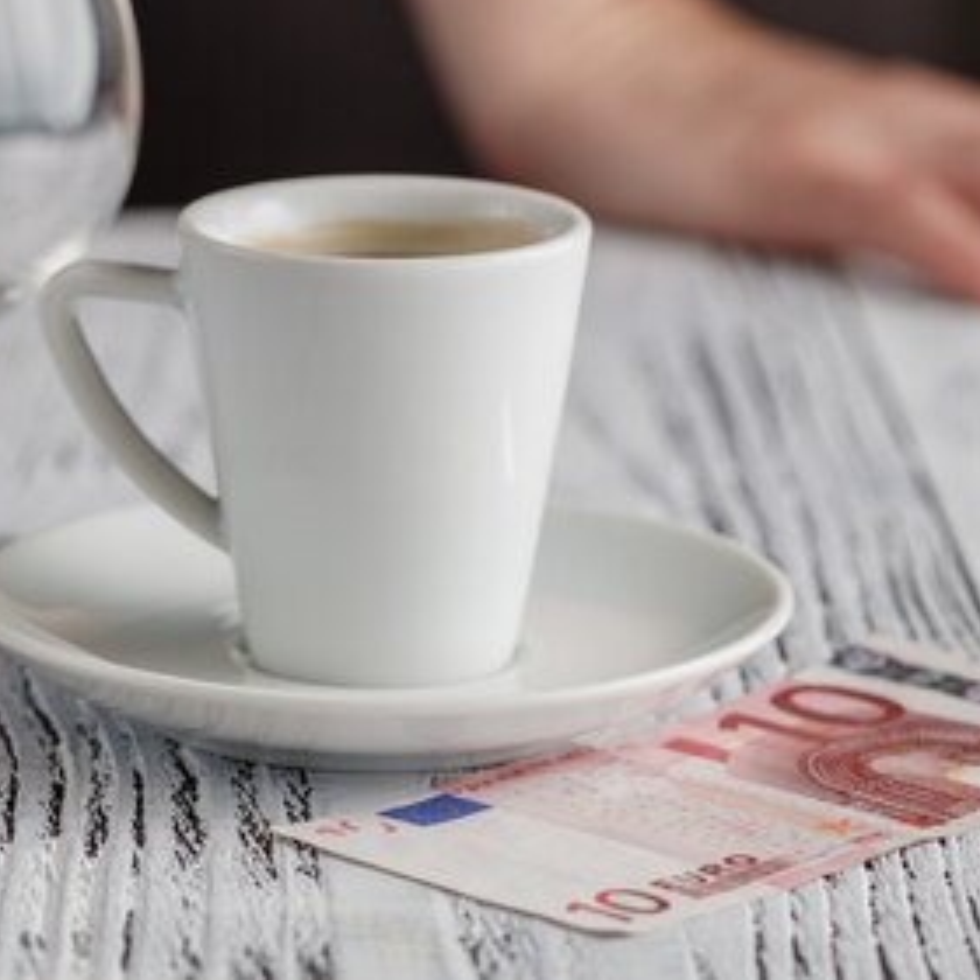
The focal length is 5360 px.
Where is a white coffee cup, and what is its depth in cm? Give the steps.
Pixel: (362, 407)
Opposite edges: (320, 183), (411, 680)
Span in the image = √((411 − 320)² + (680 − 183)²) = 505 px
Physical span ≈ 7.4 cm
Distance from the camera = focal length × physical span / span in the image = 5360 × 7.4 / 505 = 78.5 cm
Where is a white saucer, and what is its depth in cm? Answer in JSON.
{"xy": [201, 677], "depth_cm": 80.3}
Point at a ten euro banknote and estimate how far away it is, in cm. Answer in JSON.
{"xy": [761, 789], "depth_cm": 78.5}
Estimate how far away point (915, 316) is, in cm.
110.1
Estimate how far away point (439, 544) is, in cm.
79.1
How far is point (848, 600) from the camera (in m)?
0.885
